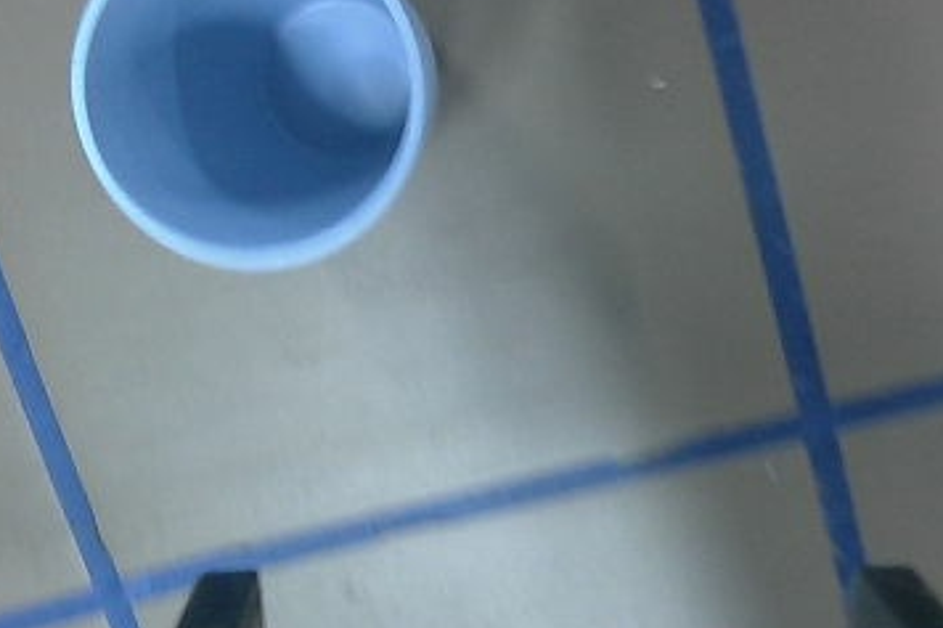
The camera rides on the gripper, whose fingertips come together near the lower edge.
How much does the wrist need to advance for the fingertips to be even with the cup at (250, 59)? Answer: 8.7 inches
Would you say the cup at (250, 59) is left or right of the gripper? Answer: left
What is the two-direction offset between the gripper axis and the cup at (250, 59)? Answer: left by 3.2 inches, then up by 2.7 inches
